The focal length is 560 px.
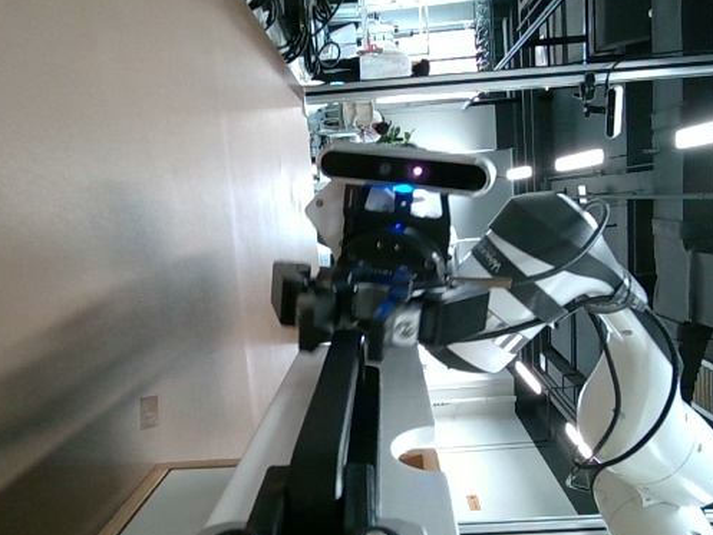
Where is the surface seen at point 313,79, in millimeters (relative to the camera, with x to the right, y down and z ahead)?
(-108, -469, 1404)

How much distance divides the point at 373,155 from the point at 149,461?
27.3 cm

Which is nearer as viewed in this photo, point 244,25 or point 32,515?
point 32,515

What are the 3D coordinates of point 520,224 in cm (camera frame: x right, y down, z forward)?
(14.2, -3.7, 48.5)

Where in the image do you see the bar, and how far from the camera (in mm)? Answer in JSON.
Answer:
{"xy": [322, 410], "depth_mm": 167}

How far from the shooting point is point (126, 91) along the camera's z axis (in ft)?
1.352

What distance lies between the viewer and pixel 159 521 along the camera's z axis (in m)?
0.334

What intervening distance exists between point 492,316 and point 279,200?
0.581m

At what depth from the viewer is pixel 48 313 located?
0.295 meters

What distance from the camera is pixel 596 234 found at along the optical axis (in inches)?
18.87

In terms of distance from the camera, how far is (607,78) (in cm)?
135.0

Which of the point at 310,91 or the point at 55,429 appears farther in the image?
the point at 310,91

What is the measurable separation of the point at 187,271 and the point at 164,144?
0.114 metres

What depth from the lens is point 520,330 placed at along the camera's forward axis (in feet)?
1.594

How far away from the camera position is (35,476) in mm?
272

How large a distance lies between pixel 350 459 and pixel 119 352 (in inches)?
9.37

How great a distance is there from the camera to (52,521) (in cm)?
28.3

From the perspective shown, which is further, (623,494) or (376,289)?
(623,494)
